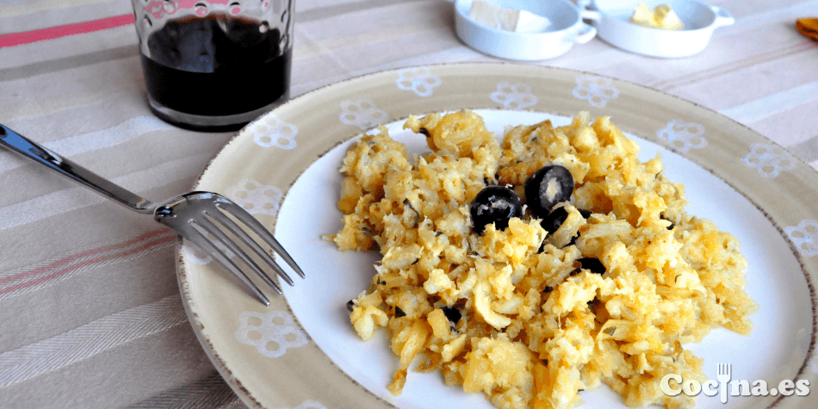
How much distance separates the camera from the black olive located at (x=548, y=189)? 13 inches
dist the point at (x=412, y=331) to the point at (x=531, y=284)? 2 inches
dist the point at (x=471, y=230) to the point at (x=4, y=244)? 7 inches
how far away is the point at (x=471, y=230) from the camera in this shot 13 inches
